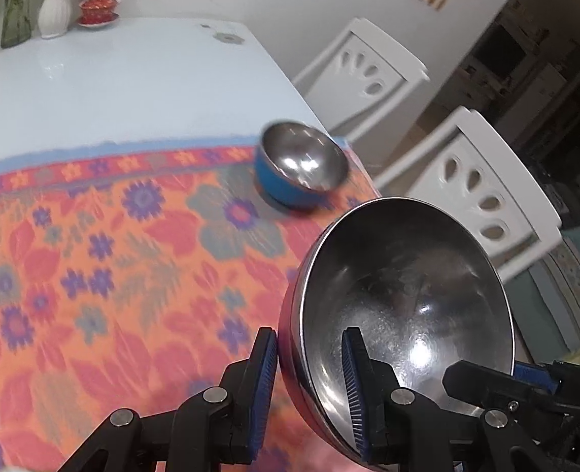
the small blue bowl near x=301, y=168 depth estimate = 40.7 cm.
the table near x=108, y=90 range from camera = 42.5 cm.
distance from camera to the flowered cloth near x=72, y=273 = 24.6 cm.
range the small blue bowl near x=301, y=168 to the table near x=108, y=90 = 36.5 cm.
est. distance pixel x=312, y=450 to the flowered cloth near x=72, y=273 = 27.9 cm.
